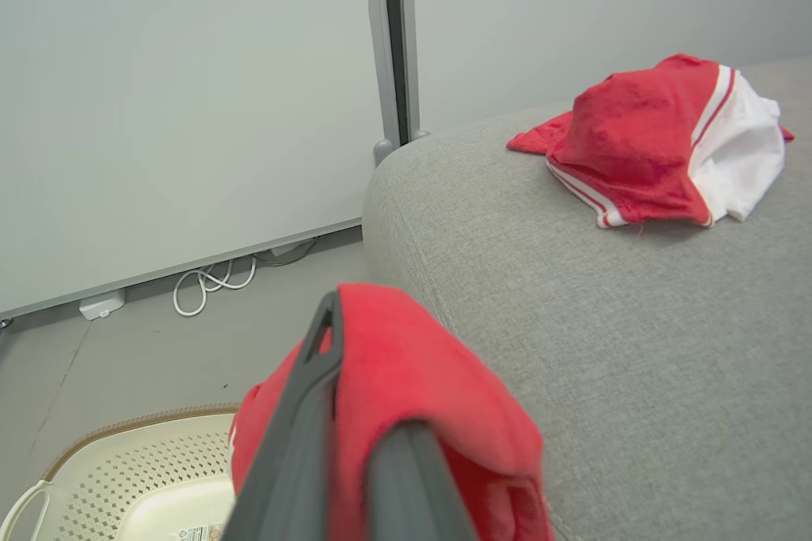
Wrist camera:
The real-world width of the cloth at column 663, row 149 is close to 5 inches.
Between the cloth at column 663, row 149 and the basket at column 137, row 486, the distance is 27 inches.
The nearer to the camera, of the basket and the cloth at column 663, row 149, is the cloth.
